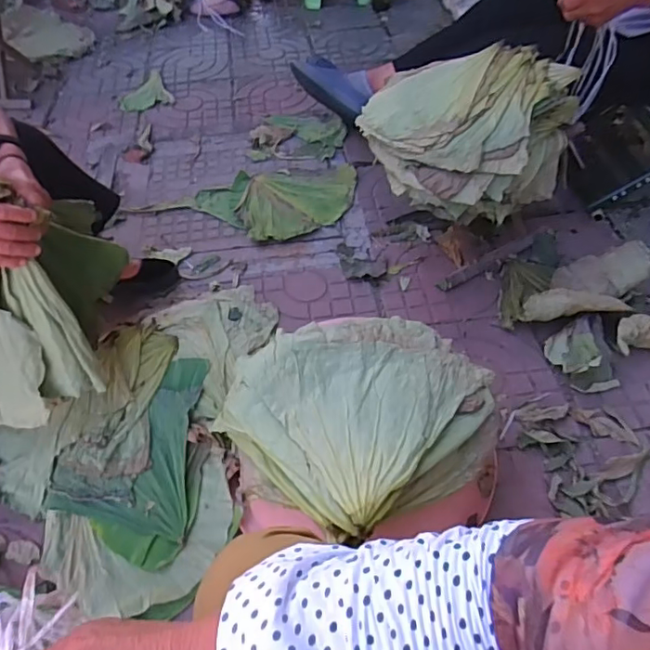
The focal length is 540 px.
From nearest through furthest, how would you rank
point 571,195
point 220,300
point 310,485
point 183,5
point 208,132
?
point 310,485
point 220,300
point 571,195
point 208,132
point 183,5

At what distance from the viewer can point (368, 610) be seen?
0.322 metres

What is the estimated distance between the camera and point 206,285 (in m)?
1.296

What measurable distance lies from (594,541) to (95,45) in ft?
8.634

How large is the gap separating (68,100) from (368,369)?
1.771 metres

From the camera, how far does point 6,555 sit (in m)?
0.893

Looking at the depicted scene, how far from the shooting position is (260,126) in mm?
1779

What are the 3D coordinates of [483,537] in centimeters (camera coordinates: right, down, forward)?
(9.6, 12.8, 32.7)

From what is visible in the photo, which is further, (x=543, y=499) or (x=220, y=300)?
(x=220, y=300)

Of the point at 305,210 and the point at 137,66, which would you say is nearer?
the point at 305,210

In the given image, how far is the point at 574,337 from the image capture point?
1.072 m

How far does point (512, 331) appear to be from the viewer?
115.8cm

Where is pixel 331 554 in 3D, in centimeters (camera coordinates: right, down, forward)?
(0.5, 16.0, 37.7)

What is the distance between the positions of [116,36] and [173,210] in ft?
4.311

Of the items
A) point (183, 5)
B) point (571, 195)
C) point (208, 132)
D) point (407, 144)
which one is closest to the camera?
point (407, 144)

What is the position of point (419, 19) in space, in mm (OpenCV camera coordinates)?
(394, -1279, 2258)

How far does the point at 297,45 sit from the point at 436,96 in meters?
1.324

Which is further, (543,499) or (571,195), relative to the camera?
(571,195)

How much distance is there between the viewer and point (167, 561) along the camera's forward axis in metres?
0.860

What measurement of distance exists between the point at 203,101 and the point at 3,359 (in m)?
1.393

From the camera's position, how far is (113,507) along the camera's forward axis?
2.988 ft

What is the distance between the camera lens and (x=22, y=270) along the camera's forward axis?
766mm

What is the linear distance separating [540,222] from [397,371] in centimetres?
80.0
